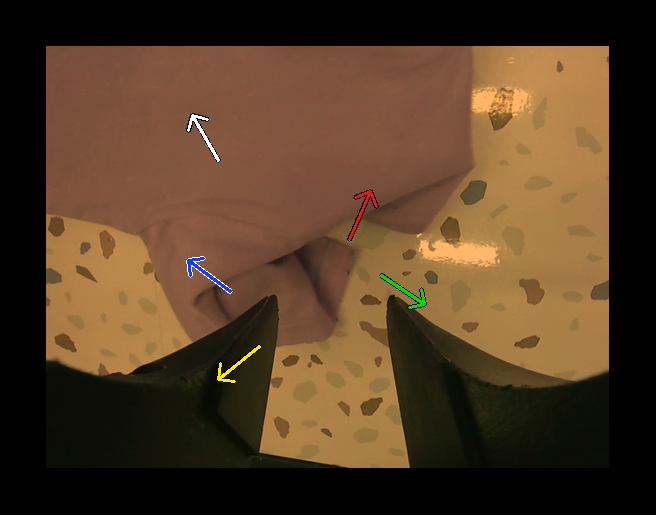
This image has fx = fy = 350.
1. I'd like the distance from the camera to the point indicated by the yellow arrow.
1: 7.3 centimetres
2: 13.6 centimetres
1: 7.3 centimetres
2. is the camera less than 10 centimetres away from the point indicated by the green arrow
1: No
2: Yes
1: No
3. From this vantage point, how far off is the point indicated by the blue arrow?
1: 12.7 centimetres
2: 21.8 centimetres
2: 21.8 centimetres
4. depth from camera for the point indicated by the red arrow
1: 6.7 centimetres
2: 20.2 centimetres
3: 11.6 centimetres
2: 20.2 centimetres
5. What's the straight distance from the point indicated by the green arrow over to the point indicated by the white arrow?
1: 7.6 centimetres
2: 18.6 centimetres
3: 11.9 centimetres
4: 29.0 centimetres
2: 18.6 centimetres
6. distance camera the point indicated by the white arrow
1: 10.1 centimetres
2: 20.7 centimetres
2: 20.7 centimetres
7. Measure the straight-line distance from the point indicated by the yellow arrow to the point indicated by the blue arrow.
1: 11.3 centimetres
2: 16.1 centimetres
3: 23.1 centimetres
2: 16.1 centimetres
